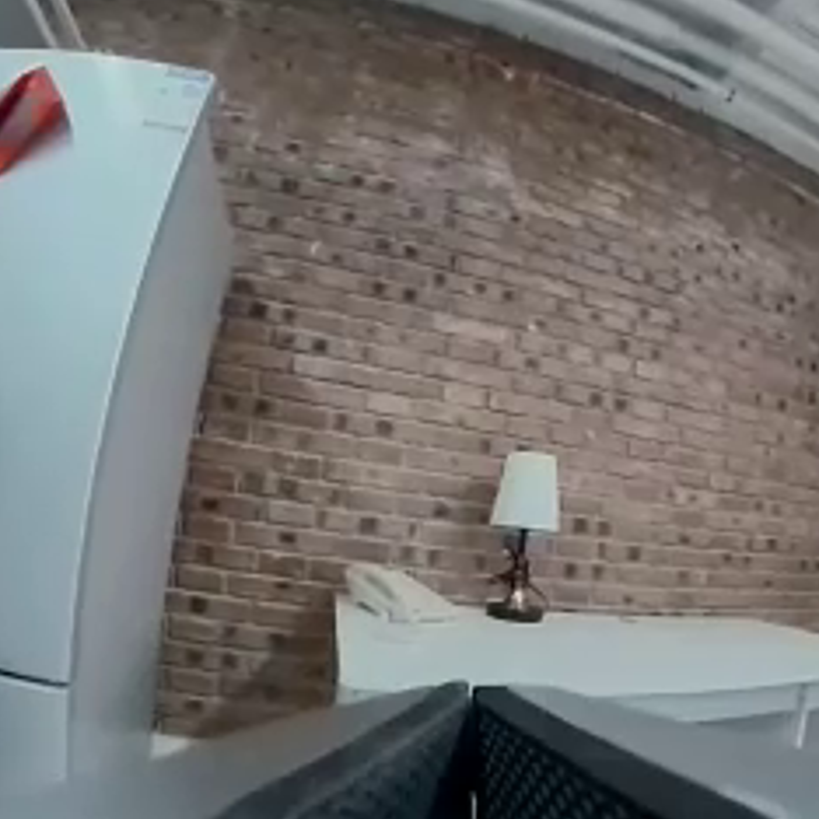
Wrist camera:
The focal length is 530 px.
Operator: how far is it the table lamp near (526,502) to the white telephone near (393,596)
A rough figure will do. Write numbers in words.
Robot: fourteen inches
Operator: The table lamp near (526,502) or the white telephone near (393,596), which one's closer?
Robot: the white telephone
